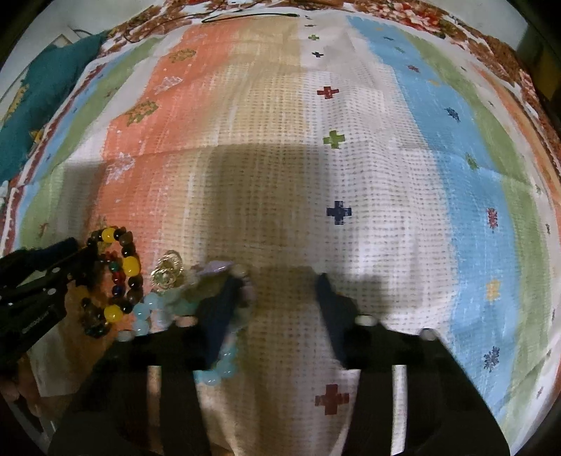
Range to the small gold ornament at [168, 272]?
122mm
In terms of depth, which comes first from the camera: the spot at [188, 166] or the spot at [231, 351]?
the spot at [231, 351]
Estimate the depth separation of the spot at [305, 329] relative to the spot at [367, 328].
33mm
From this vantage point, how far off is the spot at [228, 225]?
131mm
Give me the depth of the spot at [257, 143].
149mm
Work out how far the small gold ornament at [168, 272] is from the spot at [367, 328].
117mm
